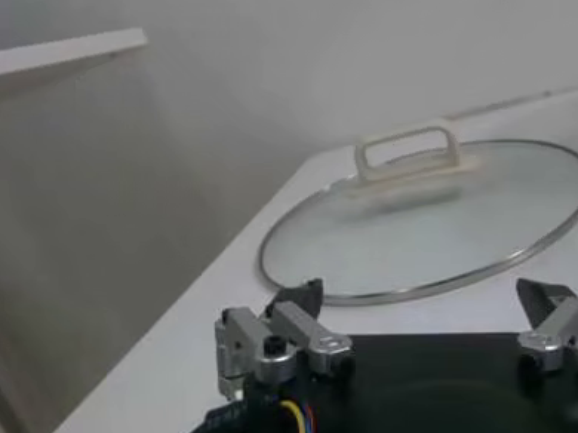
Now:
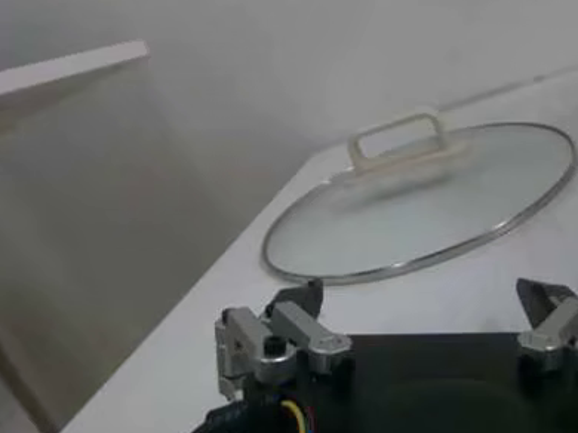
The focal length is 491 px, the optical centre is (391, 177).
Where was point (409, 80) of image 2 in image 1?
[414, 88]
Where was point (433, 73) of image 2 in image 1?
[439, 82]
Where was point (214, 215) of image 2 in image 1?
[202, 213]
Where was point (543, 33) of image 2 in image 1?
[554, 49]
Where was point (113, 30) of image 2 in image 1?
[109, 16]
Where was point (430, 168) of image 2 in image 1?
[436, 182]
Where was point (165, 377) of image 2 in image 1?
[149, 398]
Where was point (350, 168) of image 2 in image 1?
[352, 176]
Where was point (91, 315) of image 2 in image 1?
[67, 308]
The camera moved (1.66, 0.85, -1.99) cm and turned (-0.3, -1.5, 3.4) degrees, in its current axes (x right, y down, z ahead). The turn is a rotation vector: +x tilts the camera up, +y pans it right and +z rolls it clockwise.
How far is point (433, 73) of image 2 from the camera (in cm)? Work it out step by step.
Match in image 1: (439, 82)
Lens distortion: small
Corrected for the turn = (439, 82) rotated by (0.3, 1.5, -3.4) degrees = (446, 76)
Shift in x = 446 - 433 = 13 px
Pixels from centre = 446 - 391 = 55 px
Depth = (focal length * move right - pixels from centre * move ahead) / shift = (491 * 1.66 - 55 * (-1.99)) / 13 = (815.06 - (-109.45)) / 13 = 924.51 / 13 = 71.1 cm
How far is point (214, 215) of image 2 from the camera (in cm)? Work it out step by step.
Match in image 1: (202, 213)
Lens distortion: small
Corrected for the turn = (202, 213) rotated by (0.3, 1.5, -3.4) degrees = (219, 221)
Shift in y = 221 - 215 = 6 px, too small to triangulate
Depth ≈ 84.7 cm
